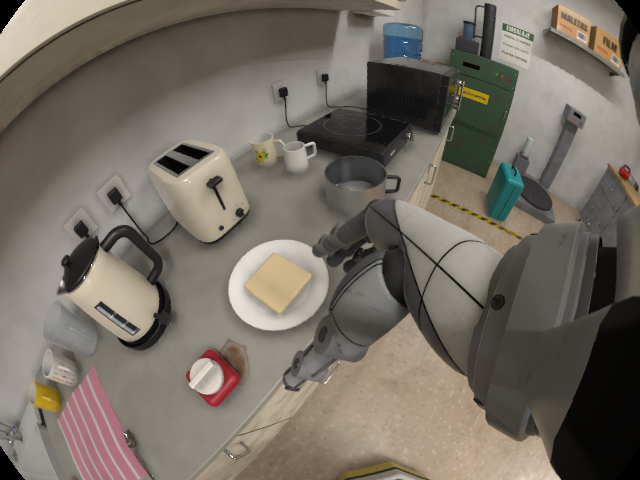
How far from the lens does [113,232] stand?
292 millimetres

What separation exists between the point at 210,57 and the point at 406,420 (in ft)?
5.637

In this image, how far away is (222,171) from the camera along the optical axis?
0.448 meters

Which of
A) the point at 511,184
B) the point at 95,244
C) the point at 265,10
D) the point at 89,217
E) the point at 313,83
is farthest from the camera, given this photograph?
the point at 511,184

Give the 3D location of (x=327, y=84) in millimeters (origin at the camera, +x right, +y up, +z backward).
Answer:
(39, 806, -999)

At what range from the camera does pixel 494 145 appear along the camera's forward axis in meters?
1.700

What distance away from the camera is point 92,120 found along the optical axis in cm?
31.0

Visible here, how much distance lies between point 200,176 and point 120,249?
1.413 feet

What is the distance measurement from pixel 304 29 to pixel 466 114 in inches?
71.75

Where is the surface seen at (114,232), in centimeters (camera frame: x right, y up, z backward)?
(-36.7, 1.3, -29.4)

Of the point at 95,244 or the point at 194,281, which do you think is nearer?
the point at 95,244

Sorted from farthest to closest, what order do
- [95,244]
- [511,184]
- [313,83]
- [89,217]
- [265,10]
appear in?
[511,184] → [313,83] → [265,10] → [89,217] → [95,244]

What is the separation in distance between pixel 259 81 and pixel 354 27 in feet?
2.569

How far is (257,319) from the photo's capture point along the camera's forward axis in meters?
0.384

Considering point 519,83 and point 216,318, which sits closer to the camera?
point 216,318

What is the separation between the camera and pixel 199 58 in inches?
18.46

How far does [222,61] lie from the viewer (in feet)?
1.754

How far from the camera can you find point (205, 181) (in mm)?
422

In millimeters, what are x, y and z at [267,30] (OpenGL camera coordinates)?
(-193, 771, -578)

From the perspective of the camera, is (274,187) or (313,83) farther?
(313,83)

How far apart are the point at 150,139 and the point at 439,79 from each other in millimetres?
1008

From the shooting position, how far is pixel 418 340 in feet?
3.704

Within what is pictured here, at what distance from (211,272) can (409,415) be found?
45.50 inches
